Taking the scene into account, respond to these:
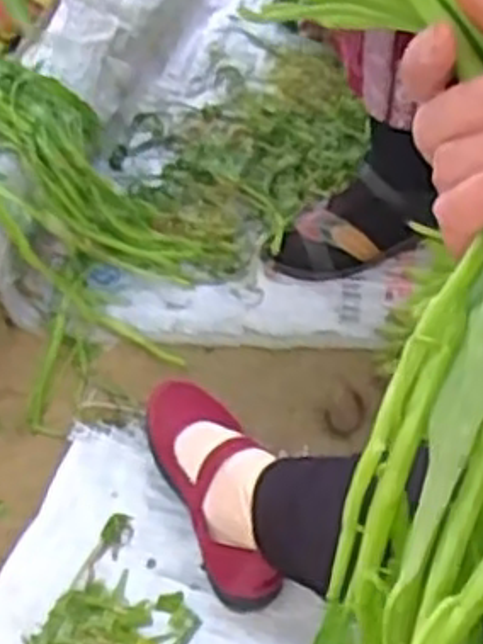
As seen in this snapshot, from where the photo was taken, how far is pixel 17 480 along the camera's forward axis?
3.195 feet

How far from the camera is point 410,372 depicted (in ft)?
1.094

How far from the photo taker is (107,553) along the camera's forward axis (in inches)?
35.20

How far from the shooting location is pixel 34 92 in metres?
1.089

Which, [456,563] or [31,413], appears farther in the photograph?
[31,413]

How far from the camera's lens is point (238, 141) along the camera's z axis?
4.125 ft

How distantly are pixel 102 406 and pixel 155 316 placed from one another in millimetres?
123

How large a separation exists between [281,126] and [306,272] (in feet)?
0.804

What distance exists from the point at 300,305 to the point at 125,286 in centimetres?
19.0

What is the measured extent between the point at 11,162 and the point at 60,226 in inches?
3.11

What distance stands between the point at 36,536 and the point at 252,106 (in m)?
0.630

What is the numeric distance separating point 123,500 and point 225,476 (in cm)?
13.4

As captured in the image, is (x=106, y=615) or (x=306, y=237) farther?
(x=306, y=237)

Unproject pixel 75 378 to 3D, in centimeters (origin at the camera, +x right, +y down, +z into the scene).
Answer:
(-16.2, 5.6, 104.0)

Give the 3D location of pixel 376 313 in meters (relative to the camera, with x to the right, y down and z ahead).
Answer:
(0.141, -0.009, 1.068)

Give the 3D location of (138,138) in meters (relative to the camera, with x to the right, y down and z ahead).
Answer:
(-0.125, -0.225, 1.300)

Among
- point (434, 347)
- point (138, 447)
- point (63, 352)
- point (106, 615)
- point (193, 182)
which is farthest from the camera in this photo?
point (193, 182)

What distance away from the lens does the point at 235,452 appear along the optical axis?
2.828ft

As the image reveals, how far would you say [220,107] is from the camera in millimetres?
1309

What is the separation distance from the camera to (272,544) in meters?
0.783

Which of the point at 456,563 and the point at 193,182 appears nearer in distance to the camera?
the point at 456,563

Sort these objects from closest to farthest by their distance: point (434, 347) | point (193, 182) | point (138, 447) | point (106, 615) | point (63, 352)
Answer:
point (434, 347) → point (106, 615) → point (138, 447) → point (63, 352) → point (193, 182)

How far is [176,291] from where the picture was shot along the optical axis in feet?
3.647
